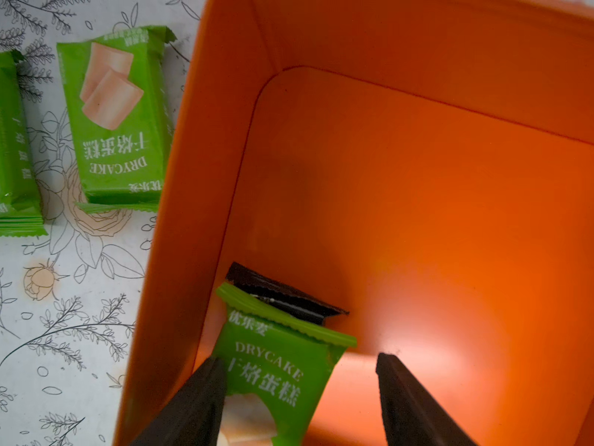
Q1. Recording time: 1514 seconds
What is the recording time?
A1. 1514 seconds

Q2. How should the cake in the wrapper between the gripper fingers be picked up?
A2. Grip the wrapper gently so the cake inside doesn't get crushed.

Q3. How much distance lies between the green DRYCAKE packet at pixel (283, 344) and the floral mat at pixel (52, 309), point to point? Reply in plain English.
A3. I get 13.7cm.

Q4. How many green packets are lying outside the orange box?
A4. Two

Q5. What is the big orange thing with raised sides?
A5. An open box

